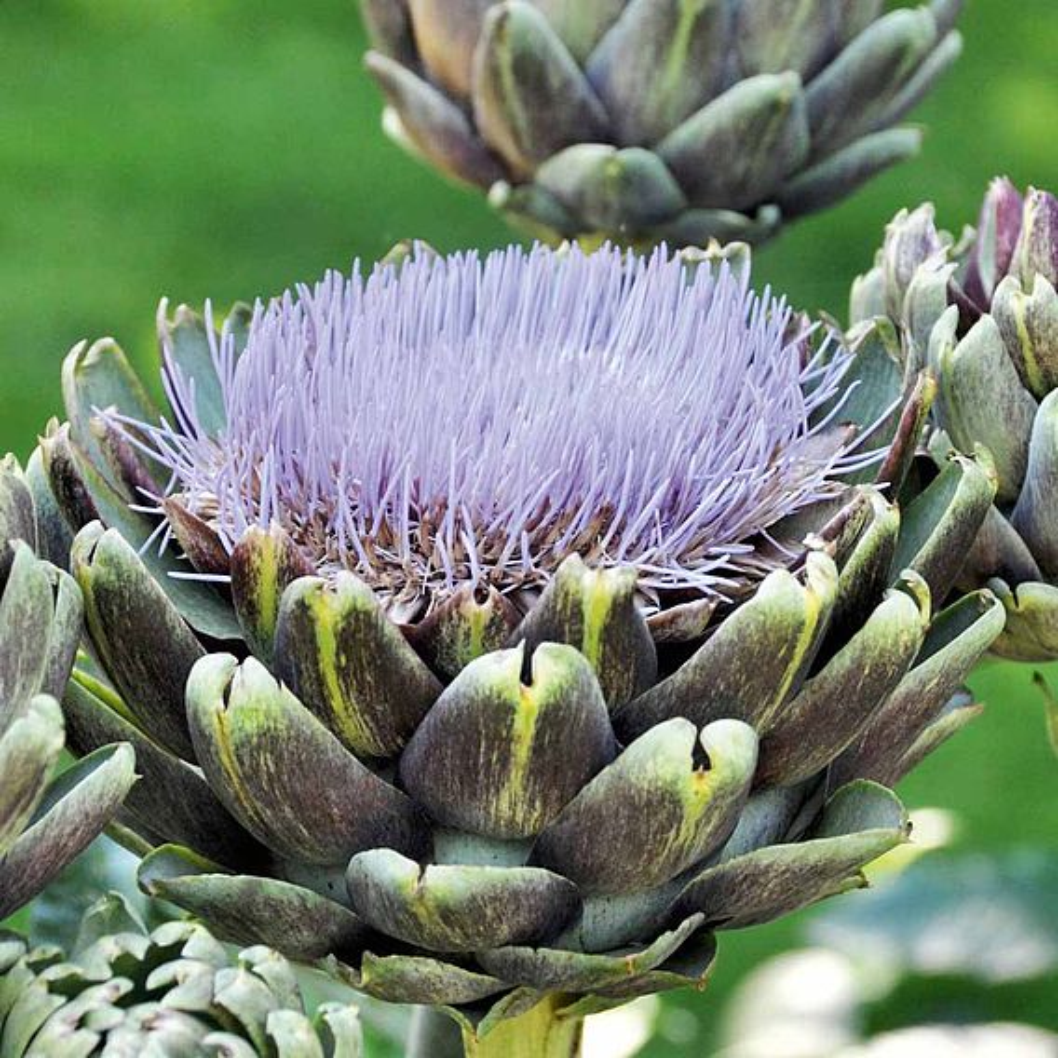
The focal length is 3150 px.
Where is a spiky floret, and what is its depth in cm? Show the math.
Position in the image: (511, 421)
Edge pixels: (125, 427), (835, 399)
Size in the image = sqrt((835 - 125)^2 + (427 - 399)^2) = 711 px
Actual size ≈ 10.1 cm
Depth = focal length * actual size / size in the image = 3150 * 10.1 / 711 = 44.7 cm
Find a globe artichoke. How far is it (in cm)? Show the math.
Position in the image: (505, 621)
Edge pixels: (88, 598), (982, 651)
Size in the image = sqrt((982 - 88)^2 + (651 - 598)^2) = 896 px
Actual size ≈ 12.2 cm
Depth = focal length * actual size / size in the image = 3150 * 12.2 / 896 = 42.9 cm
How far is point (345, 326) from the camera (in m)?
0.465
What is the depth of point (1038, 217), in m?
0.484
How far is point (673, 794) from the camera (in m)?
0.405
